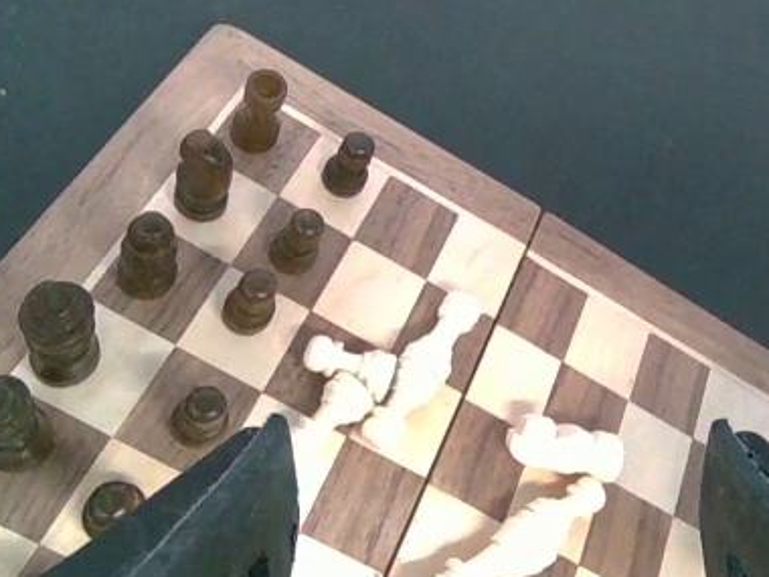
- end effector to the pale pawn at <541, 444> axial: 5 in
- the pale pawn at <541, 444> horizontal side vs hand: right
